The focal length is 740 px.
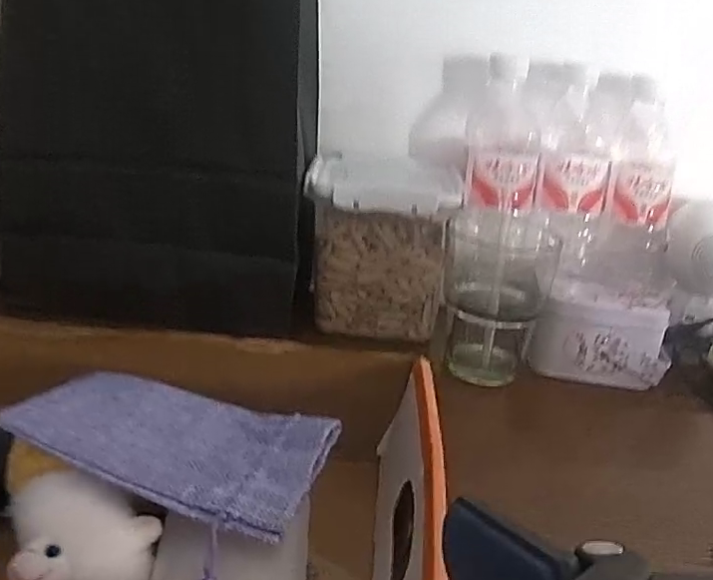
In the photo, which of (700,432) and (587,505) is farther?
(700,432)

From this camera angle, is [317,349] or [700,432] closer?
[317,349]

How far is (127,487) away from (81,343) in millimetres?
140

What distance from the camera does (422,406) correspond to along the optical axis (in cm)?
36.6

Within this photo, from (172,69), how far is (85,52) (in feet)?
0.243

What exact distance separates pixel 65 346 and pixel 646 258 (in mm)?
473

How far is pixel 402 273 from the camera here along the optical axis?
57.0 cm

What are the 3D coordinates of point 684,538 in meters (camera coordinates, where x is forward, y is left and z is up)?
(0.387, -0.198, -0.139)

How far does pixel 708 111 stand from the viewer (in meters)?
0.610

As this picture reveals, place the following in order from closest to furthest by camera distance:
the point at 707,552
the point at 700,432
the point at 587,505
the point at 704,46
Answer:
the point at 707,552, the point at 587,505, the point at 700,432, the point at 704,46

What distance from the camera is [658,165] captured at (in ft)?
1.945

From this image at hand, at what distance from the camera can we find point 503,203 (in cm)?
58.6

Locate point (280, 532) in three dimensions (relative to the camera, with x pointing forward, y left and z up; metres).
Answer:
(0.294, 0.029, -0.100)

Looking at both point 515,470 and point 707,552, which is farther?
point 515,470

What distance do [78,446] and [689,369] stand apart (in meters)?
0.497

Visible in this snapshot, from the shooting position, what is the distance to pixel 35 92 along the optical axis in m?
0.538

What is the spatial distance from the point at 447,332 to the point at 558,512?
7.35 inches

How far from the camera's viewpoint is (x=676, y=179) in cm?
63.3

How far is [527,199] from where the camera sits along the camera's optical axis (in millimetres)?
592

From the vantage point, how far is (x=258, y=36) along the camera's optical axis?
0.507 metres

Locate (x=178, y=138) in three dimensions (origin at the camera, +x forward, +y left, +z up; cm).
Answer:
(54.1, 13.1, 11.6)

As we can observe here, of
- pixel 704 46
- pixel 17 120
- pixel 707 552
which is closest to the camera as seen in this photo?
pixel 707 552

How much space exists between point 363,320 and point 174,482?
300mm
